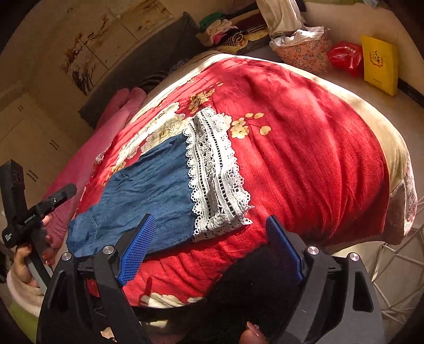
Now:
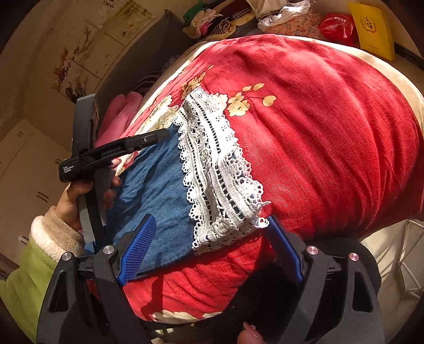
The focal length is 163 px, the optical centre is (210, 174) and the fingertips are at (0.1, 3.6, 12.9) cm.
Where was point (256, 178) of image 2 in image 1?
[246, 189]
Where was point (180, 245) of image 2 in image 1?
[182, 233]
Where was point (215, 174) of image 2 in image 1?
[218, 183]
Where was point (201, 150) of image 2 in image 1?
[206, 161]
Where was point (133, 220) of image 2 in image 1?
[136, 210]
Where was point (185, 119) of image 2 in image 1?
[193, 132]
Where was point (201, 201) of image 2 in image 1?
[202, 201]
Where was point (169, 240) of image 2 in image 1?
[171, 229]
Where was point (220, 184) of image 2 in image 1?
[221, 190]
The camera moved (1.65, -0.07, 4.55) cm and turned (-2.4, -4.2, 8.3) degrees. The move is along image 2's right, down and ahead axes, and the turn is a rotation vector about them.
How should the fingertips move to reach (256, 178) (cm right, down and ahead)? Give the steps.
In image 1: (246, 189)
Lens distortion: small
Without the rotation = (246, 189) rotated by (2.4, 4.2, -8.3) degrees = (260, 176)
Parallax in x = 260 - 256 = 4 px, too small to triangulate
Depth by eye ~ 12.6 cm
Right of the camera = (x - centre x) * depth / focal length = (256 - 210) * 12.6 / 163 = 3.6 cm
Down from the camera = (y - centre y) * depth / focal length = (178 - 174) * 12.6 / 163 = 0.3 cm
From the fingertips = (right, down, depth) - fingertips = (3.6, 0.3, 12.6) - (0.1, 3.6, 12.9) = (3.5, -3.3, -0.3) cm
Would the fingertips close on that exact spot? no
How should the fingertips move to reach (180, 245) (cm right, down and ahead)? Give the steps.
In image 1: (182, 233)
Lens distortion: small
Without the rotation = (182, 233) rotated by (2.4, 4.2, -8.3) degrees = (203, 227)
Parallax in x = 203 - 180 = 23 px
Pixels from centre = 203 - 210 = -7 px
Depth = (focal length * move right - pixels from centre * move ahead) / parallax = (163 * 1.65 - (-7) * 4.55) / 23 = (268.95 - (-31.85)) / 23 = 300.8 / 23 = 13.1 cm
Right of the camera ~ -2.6 cm
Down from the camera ~ 6.2 cm
From the fingertips = (right, down, depth) - fingertips = (-2.6, 6.2, 13.1) - (0.1, 3.6, 12.9) = (-2.7, 2.6, 0.2) cm
Would the fingertips close on that exact spot? no
